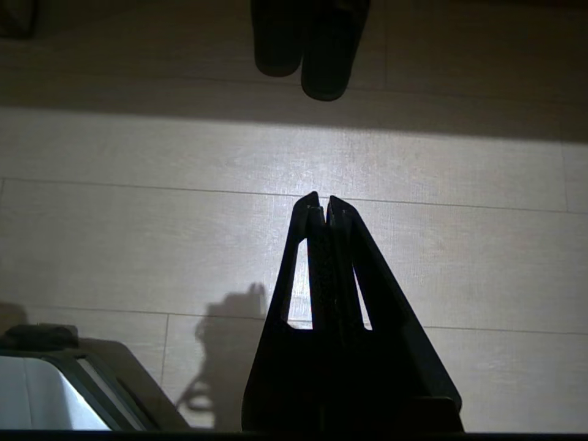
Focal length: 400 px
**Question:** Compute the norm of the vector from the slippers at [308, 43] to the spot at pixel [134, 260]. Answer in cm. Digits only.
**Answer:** 45.7

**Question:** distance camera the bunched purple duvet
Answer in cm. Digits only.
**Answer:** No bunched purple duvet in view.

